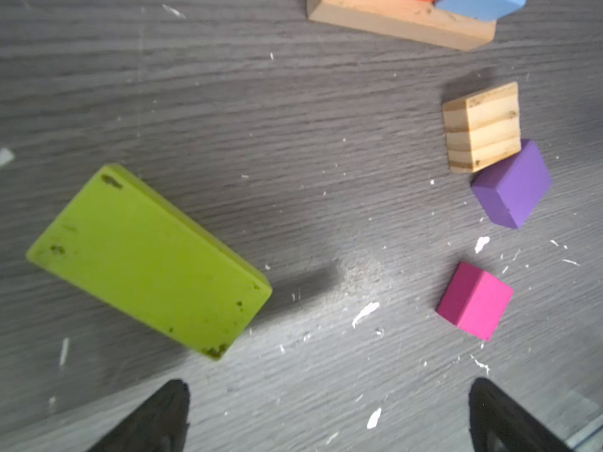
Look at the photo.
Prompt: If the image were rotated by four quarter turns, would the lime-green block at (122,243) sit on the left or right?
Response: left

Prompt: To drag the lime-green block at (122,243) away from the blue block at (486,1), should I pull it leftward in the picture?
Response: yes

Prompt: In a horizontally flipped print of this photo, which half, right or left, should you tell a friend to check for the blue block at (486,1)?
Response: left

